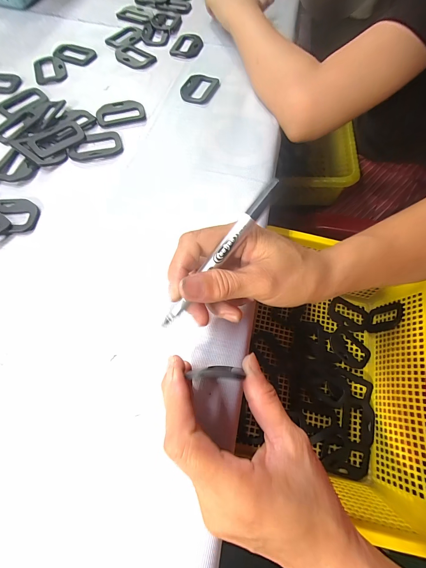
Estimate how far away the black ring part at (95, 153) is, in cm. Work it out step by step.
Edges: (68, 150), (122, 143)
Real span ≈ 6.5 cm
Span in pixels = sqrt((122 - 68)^2 + (150 - 143)^2) = 54 px
Focal length ≈ 260 px
Depth = focal length * real span / span in pixels = 260 * 6.5 / 54 = 31.3 cm
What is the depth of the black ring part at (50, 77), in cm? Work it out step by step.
Edges: (34, 72), (67, 72)
Real span ≈ 4.7 cm
Span in pixels = 67 - 34 = 33 px
Depth = focal length * real span / span in pixels = 260 * 4.7 / 33 = 37.0 cm
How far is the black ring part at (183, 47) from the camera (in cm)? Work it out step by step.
Edges: (171, 47), (202, 47)
Real span ≈ 4.9 cm
Span in pixels = 202 - 171 = 31 px
Depth = focal length * real span / span in pixels = 260 * 4.9 / 31 = 41.1 cm
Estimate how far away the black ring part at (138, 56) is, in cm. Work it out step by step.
Edges: (116, 49), (151, 66)
Real span ≈ 5.9 cm
Span in pixels = sqrt((151 - 116)^2 + (66 - 49)^2) = 39 px
Depth = focal length * real span / span in pixels = 260 * 5.9 / 39 = 39.3 cm
